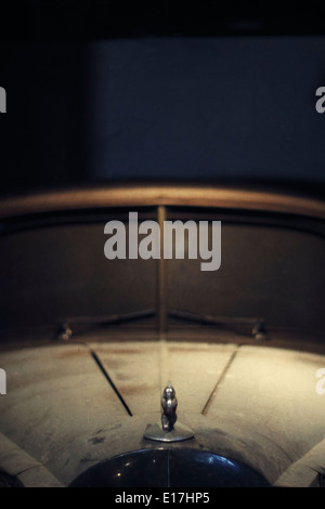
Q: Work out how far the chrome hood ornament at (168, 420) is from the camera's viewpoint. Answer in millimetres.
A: About 1524 mm
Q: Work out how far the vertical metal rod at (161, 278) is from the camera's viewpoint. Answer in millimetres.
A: About 2037 mm
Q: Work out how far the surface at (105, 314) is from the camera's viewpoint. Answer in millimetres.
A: About 2070 mm
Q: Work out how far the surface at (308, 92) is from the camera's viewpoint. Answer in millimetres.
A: About 2588 mm
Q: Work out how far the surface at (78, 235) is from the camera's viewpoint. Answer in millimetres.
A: About 2076 mm
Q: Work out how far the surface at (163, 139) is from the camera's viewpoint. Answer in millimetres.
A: About 2604 mm
